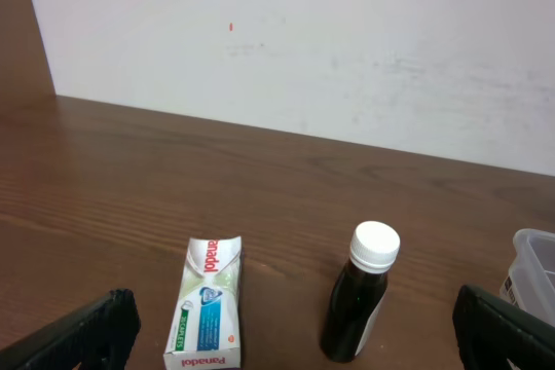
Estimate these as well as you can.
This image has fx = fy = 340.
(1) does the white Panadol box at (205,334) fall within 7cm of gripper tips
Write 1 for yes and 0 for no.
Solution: 0
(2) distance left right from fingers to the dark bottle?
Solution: 4.8cm to the right
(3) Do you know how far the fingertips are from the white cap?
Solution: 13.1cm
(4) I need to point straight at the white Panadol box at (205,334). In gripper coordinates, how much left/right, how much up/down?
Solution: 5.8cm to the left, 12.3cm down
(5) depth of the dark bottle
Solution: 22.1cm
